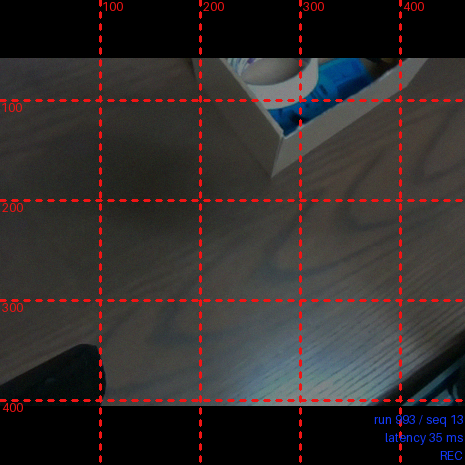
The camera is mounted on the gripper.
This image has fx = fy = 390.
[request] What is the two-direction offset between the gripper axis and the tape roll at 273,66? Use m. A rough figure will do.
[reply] 0.01 meters to the left, 0.05 meters up
